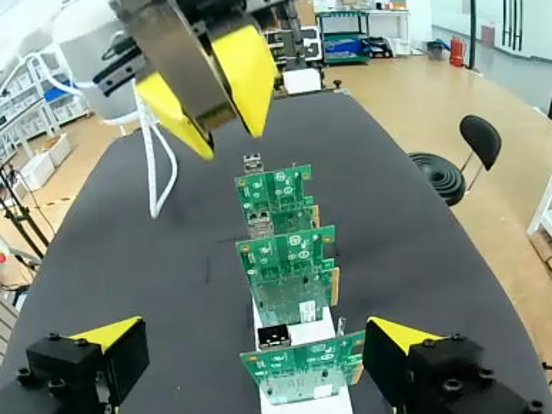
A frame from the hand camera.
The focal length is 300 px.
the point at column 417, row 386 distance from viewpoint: 0.06 metres
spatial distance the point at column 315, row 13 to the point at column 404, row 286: 3.55 metres
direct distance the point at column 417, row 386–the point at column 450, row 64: 4.45 metres
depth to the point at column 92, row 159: 2.56 metres
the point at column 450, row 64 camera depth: 3.28 metres
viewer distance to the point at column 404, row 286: 0.31 metres
